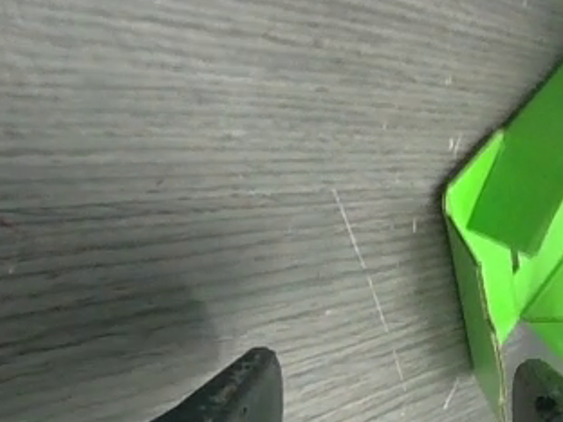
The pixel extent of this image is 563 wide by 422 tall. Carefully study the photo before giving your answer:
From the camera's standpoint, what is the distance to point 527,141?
0.659ft

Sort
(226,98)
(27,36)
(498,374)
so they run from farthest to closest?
(498,374), (226,98), (27,36)

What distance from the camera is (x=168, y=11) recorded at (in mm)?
125

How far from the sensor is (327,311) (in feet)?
0.578

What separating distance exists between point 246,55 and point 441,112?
0.064m

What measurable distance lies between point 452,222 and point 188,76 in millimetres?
90

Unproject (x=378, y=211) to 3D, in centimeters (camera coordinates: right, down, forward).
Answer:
(2.3, 0.0, 18.0)

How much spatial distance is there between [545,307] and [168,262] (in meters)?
0.165

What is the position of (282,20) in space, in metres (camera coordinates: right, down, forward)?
(0.001, -0.033, 0.142)

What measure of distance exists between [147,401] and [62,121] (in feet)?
0.180

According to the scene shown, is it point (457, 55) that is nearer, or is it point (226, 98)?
point (226, 98)

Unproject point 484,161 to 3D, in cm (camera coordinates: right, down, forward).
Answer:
(5.3, -1.3, 19.9)

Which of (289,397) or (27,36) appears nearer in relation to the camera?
(27,36)

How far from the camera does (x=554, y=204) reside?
191 mm

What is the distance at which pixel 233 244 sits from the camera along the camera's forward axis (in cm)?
14.9

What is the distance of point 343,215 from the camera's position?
0.558ft

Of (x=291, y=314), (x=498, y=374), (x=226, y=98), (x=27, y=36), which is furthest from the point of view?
(x=498, y=374)

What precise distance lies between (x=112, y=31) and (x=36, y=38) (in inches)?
0.45

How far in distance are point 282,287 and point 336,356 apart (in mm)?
31

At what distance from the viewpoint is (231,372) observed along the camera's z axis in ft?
0.422

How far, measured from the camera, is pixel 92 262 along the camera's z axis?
128mm

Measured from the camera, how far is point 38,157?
11.7 centimetres

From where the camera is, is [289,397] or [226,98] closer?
[226,98]
